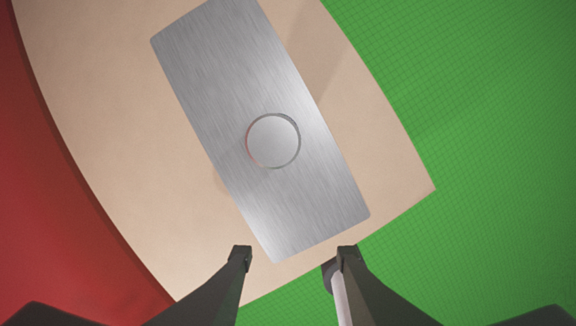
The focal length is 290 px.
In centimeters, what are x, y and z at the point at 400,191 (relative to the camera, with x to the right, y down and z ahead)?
(20.3, 5.1, 48.8)

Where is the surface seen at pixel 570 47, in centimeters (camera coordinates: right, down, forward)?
(183.5, -75.3, 109.4)

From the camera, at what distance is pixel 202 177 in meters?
0.49

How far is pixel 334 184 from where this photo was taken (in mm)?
487

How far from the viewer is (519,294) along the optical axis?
1.39 metres

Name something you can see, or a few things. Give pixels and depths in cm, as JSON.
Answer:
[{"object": "can", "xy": [273, 140], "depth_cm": 36.6}]

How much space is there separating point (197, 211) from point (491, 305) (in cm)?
196.7

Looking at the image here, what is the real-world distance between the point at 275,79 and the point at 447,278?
151.8 cm

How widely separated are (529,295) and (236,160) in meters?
2.28

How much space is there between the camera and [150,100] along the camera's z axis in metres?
0.47

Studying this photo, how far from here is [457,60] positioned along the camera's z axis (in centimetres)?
115.9

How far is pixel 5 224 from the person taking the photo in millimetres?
348

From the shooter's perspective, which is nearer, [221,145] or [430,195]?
[221,145]

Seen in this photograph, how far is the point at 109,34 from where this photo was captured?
1.462ft

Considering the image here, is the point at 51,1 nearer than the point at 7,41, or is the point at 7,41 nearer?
the point at 51,1

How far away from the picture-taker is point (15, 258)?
335 mm

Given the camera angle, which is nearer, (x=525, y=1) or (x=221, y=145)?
(x=221, y=145)

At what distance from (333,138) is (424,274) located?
1281mm
